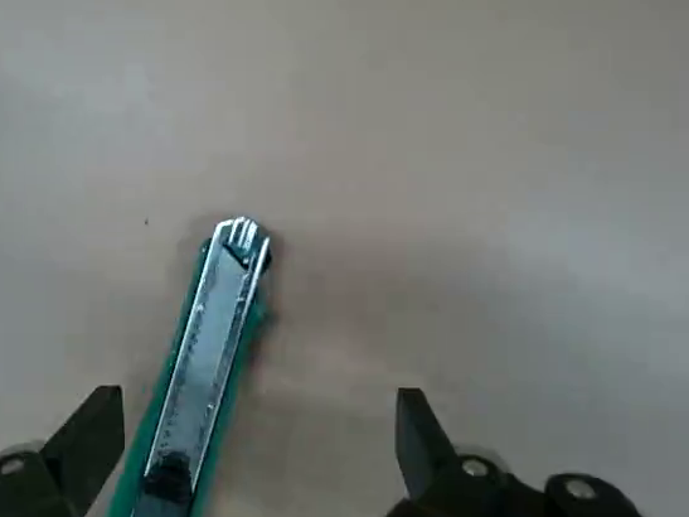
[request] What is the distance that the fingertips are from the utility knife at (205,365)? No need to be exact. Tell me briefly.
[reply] The utility knife at (205,365) lies roughly 3 cm from the fingertips.
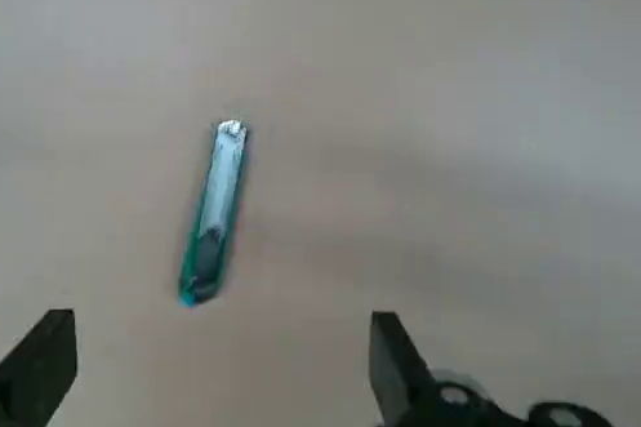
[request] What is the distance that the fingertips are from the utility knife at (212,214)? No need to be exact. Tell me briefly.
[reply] The utility knife at (212,214) lies roughly 28 cm from the fingertips.
